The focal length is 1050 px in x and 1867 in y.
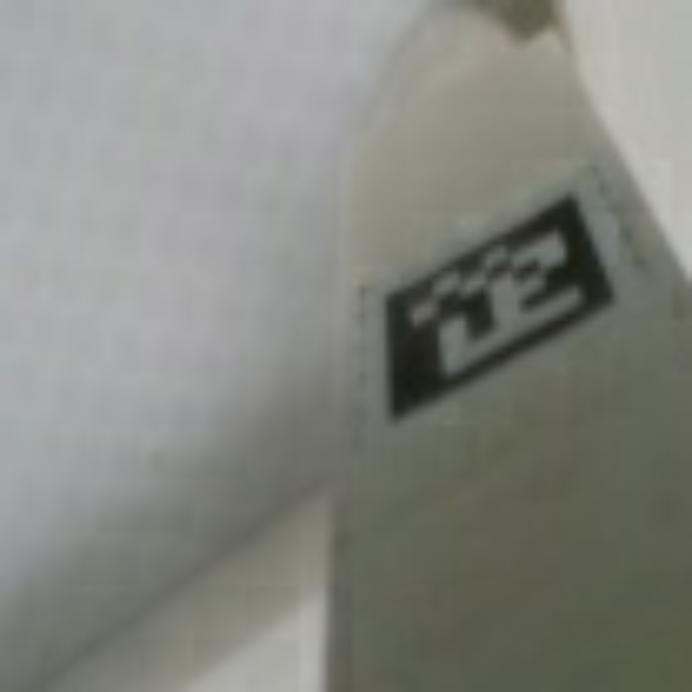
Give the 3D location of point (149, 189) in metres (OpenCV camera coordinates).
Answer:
(-0.033, -0.015, 0.183)

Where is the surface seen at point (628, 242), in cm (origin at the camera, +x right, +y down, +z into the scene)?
(2.6, -0.6, 9.7)

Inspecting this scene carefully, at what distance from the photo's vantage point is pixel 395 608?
0.240 feet

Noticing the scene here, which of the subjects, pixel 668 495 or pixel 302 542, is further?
pixel 302 542

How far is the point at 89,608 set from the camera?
0.197 meters

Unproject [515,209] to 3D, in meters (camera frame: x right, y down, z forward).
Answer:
(0.018, -0.008, 0.114)

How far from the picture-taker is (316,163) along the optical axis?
0.595 ft

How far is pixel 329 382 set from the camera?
0.618ft

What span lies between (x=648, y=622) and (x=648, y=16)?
0.098m

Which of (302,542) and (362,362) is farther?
(302,542)

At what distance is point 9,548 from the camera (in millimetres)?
196

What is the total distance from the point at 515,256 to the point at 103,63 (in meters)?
0.096

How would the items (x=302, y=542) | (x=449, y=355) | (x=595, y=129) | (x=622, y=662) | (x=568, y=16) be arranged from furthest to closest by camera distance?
(x=302, y=542)
(x=568, y=16)
(x=595, y=129)
(x=449, y=355)
(x=622, y=662)

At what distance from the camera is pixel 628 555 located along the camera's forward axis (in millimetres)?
66

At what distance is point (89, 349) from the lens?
18.9 cm

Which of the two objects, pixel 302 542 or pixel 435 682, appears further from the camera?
pixel 302 542

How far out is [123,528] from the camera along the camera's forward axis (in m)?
0.194

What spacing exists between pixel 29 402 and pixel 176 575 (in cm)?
3.0

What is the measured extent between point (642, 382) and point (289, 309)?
0.369ft

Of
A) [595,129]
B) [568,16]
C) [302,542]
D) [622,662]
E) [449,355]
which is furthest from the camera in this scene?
[302,542]

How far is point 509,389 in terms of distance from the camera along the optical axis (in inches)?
3.43

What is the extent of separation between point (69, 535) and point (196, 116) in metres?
0.050
